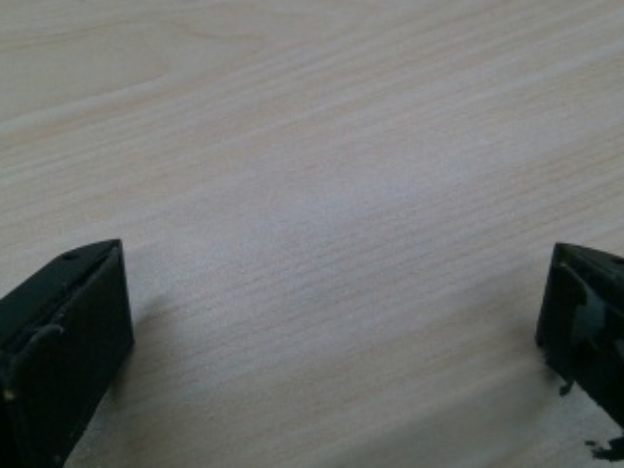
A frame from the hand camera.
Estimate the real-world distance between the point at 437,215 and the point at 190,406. approx. 7.3 cm
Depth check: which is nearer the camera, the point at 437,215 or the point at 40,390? the point at 40,390
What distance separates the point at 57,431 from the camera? approx. 6.5 cm
